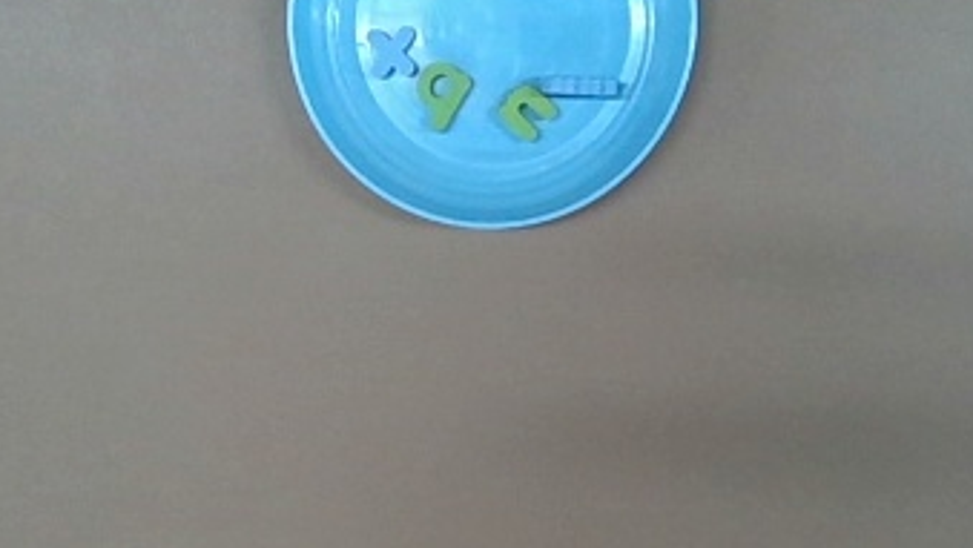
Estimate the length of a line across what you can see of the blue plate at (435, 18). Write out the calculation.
Real size ~ 19.9 cm
Edge pixels: (288, 18), (696, 18)
Size in the image = 696 - 288 = 408 px
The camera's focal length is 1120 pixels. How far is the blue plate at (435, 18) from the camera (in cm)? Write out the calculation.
Distance from the camera = focal length * real size / size in the image = 1120 * 19.9 / 408 = 54.6 cm
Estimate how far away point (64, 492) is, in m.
0.62
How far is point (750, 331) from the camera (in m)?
0.59
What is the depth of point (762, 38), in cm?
56.3
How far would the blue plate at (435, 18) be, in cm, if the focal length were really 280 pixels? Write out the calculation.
Distance from the camera = focal length * real size / size in the image = 280 * 19.9 / 408 = 13.7 cm
